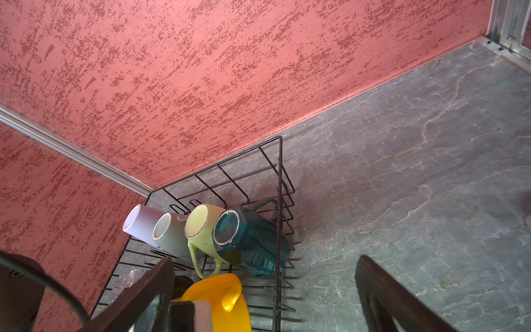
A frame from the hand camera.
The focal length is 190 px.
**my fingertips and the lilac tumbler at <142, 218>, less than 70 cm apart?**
Yes.

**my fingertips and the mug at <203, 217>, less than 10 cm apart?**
No.

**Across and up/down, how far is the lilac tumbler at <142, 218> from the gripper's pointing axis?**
27.0 cm to the left / 20.2 cm down.

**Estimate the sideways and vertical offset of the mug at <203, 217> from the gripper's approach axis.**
10.1 cm to the left / 12.9 cm down.

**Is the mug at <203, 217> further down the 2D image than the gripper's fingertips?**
No.

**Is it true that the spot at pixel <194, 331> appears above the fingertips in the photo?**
No.

